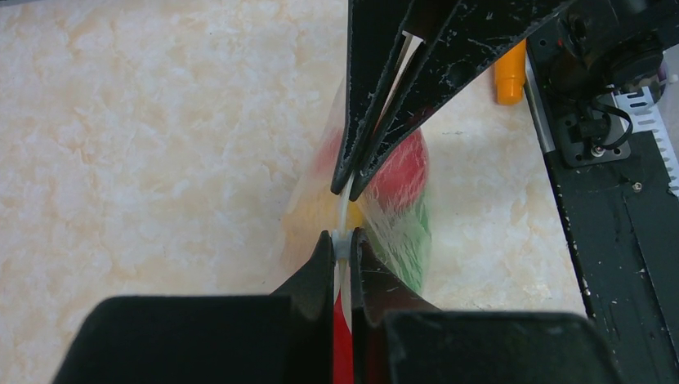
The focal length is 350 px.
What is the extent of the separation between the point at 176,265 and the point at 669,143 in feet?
1.811

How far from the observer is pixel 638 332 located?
33.4 cm

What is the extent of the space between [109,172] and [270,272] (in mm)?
230

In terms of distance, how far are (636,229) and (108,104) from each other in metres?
0.617

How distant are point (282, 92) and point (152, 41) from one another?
191 millimetres

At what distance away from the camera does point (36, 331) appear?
0.388 meters

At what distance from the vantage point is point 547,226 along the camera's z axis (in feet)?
1.200

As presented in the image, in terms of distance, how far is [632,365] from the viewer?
0.329m

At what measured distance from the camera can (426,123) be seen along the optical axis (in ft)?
1.318

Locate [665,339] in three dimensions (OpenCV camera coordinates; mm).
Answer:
(314, 142, 330)

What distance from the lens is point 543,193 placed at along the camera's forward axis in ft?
1.225

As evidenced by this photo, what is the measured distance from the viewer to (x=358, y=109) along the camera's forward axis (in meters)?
0.126

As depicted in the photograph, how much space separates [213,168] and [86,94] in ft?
0.664

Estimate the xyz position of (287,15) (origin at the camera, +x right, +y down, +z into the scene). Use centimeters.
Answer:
(-6.6, -22.4, 44.7)

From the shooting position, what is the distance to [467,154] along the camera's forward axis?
15.34 inches

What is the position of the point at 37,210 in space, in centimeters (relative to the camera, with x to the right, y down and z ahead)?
(-35.6, 2.2, 41.9)

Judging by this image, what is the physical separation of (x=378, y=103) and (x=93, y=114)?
455mm

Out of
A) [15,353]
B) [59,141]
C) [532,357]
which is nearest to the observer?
[532,357]

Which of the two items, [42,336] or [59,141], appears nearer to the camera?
[42,336]

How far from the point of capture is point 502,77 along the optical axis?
0.383m

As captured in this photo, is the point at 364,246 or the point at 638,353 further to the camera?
the point at 638,353

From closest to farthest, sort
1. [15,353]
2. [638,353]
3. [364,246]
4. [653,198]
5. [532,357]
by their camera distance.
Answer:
[532,357] < [364,246] < [638,353] < [653,198] < [15,353]
